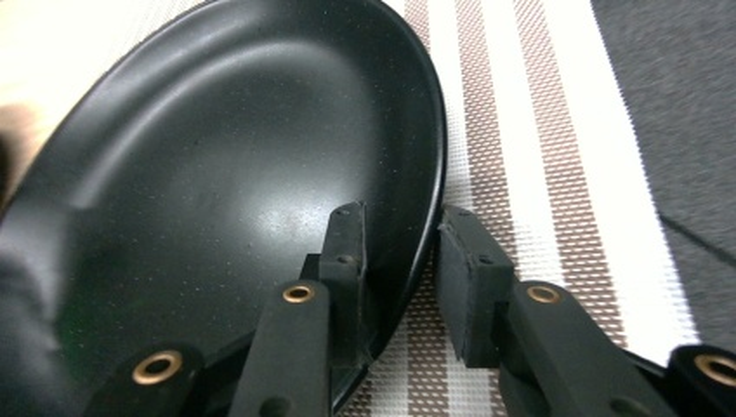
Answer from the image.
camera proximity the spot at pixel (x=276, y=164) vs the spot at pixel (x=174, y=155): spot at pixel (x=276, y=164)
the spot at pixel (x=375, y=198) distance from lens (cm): 11.8
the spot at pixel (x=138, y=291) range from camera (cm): 15.8
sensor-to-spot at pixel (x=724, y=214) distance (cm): 63.1
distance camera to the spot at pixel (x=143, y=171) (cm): 18.9
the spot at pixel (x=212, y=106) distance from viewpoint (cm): 18.6
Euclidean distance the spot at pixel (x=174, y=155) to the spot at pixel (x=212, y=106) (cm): 3.1
